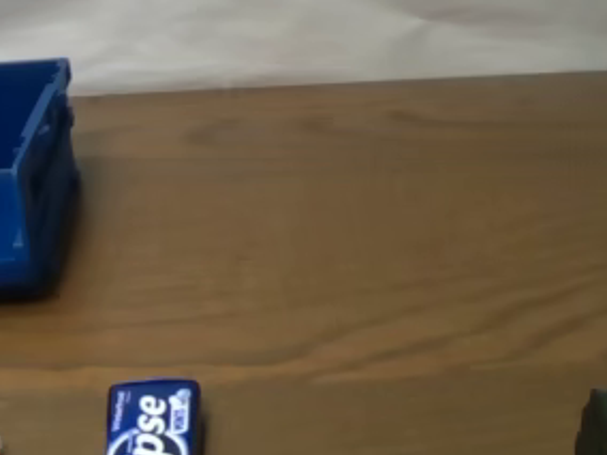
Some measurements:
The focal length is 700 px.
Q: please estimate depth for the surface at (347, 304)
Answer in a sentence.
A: Measured from the camera, the surface at (347, 304) is 378 millimeters away.
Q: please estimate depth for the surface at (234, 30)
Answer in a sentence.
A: Measured from the camera, the surface at (234, 30) is 580 millimeters away.
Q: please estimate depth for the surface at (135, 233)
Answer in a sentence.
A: Measured from the camera, the surface at (135, 233) is 429 millimeters away.
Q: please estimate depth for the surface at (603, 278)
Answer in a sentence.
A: Measured from the camera, the surface at (603, 278) is 401 millimeters away.
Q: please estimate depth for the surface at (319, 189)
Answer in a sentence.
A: Measured from the camera, the surface at (319, 189) is 474 millimeters away.
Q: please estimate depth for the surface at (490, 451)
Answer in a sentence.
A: Measured from the camera, the surface at (490, 451) is 304 millimeters away.
